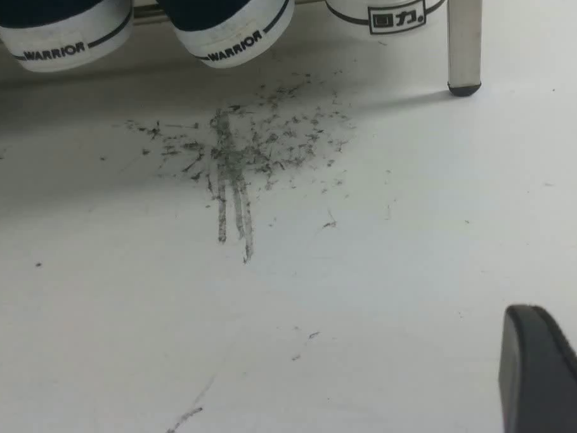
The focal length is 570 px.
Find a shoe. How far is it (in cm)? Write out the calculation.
Pixel: (230, 12)
Edge pixels: (172, 22), (289, 22)
Apparent span = 289 - 172 = 117 px
Actual span: about 6.1 cm
Depth = focal length * actual span / apparent span = 570 * 6.1 / 117 = 29.7 cm
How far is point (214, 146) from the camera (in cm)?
37.8
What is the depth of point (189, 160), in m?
0.371
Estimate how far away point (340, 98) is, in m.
0.403
